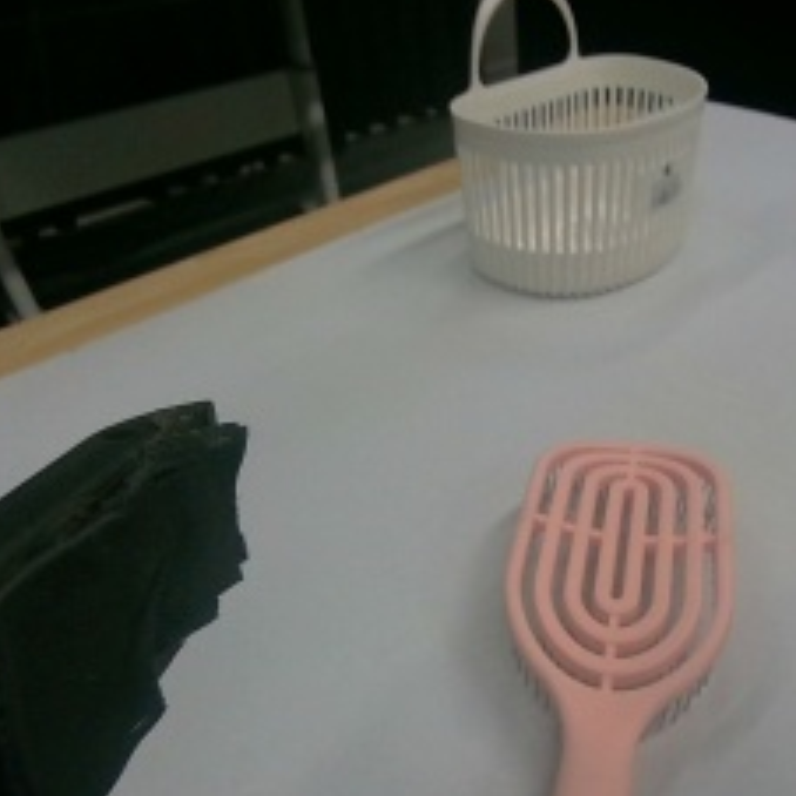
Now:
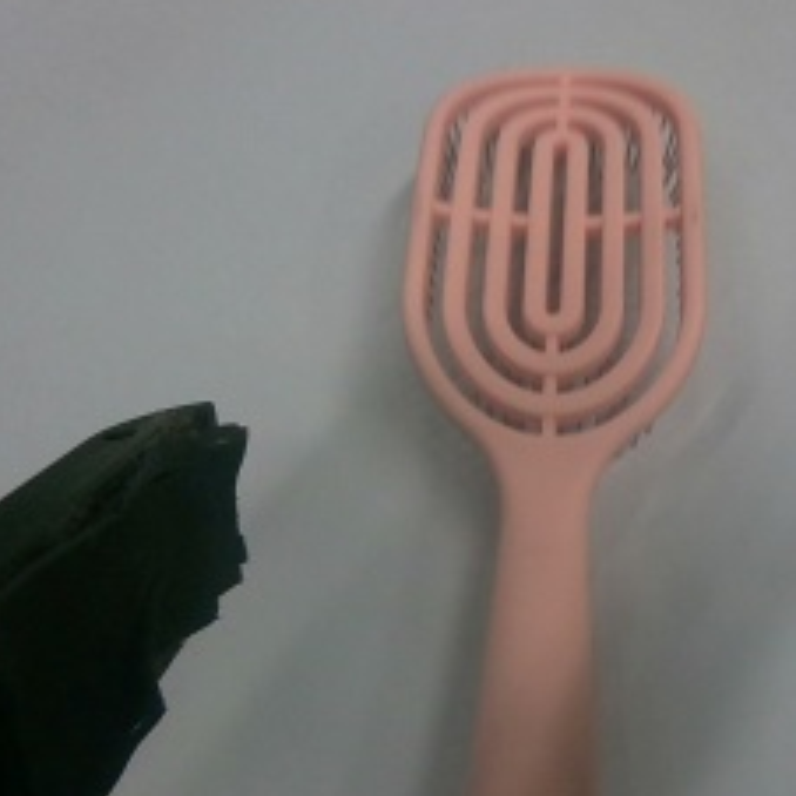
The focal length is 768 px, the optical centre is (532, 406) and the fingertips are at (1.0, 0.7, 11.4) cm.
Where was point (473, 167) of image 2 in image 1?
[565, 496]
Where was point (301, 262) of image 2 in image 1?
[419, 557]
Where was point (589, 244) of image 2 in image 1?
[647, 554]
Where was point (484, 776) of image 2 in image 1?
out of view
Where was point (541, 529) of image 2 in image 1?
[595, 761]
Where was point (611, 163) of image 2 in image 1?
[665, 504]
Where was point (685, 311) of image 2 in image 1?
[717, 604]
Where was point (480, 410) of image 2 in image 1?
[554, 663]
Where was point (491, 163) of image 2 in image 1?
[578, 495]
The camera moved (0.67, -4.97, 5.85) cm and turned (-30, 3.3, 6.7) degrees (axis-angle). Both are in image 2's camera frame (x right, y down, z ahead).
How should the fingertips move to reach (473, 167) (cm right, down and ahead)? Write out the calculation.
Match in image 1: (565, 496)
Lens distortion: small
Without the rotation = (565, 496) rotated by (30, -3.3, -6.7) degrees = (506, 74)
Disparity in y = 74 - 167 = -93 px
Pixels from centre = 74 - 406 = -332 px
Depth = (focal length * move down - pixels from centre * move ahead) / disparity = (768 * (-4.97) - (-332) * 5.85) / (-93) = (-3816.96 - (-1942.2)) / (-93) = -1874.76 / (-93) = 20.2 cm
Right of the camera = (x - centre x) * depth / focal length = (473 - 532) * 20.2 / 768 = -1.6 cm
Down from the camera = (y - centre y) * depth / focal length = (167 - 406) * 20.2 / 768 = -6.3 cm
From the fingertips = (right, down, depth) - fingertips = (-1.6, -6.3, 20.2) - (1.0, 0.7, 11.4) = (-2.6, -7.0, 8.8) cm
Is that point where the fingertips would close? no
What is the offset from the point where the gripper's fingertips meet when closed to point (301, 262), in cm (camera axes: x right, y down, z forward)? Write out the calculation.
Match in image 1: (419, 557)
Lens distortion: small
Without the rotation = (419, 557) rotated by (30, -3.3, -6.7) degrees = (363, 160)
Disparity in y = 160 - 262 = -102 px
Pixels from centre = 160 - 406 = -246 px
Depth = (focal length * move down - pixels from centre * move ahead) / disparity = (768 * (-4.97) - (-246) * 5.85) / (-102) = (-3816.96 - (-1439.1)) / (-102) = -2377.86 / (-102) = 23.3 cm
Right of the camera = (x - centre x) * depth / focal length = (301 - 532) * 23.3 / 768 = -7.0 cm
Down from the camera = (y - centre y) * depth / focal length = (262 - 406) * 23.3 / 768 = -4.4 cm
From the fingertips = (right, down, depth) - fingertips = (-7.0, -4.4, 23.3) - (1.0, 0.7, 11.4) = (-8.0, -5.1, 11.9) cm
Is that point where the fingertips would close? no
